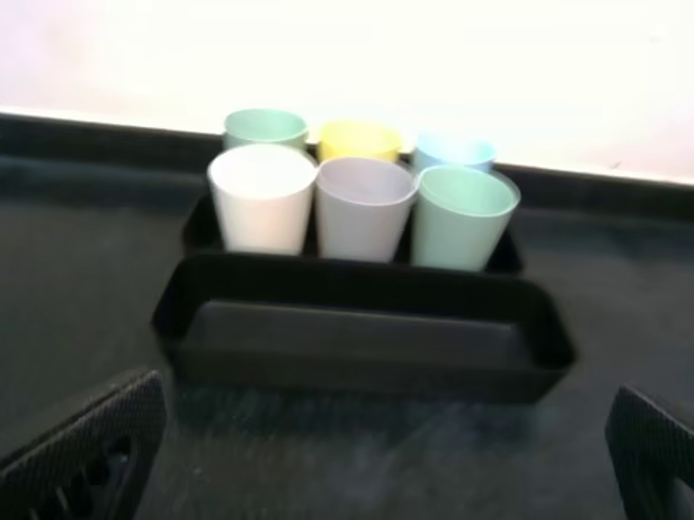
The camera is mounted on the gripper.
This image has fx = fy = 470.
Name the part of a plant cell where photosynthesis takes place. The chloroplast
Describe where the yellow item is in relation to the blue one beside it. The yellow cup is next to the light blue cup, just to its left in the back row.
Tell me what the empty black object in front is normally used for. It is a tray, normally used for holding or organizing small items.
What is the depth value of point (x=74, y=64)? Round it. 0.46 m.
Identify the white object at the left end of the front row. It is a plain white cup.
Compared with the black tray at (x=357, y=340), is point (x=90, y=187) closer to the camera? Nope.
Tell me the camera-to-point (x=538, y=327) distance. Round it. 0.33 m.
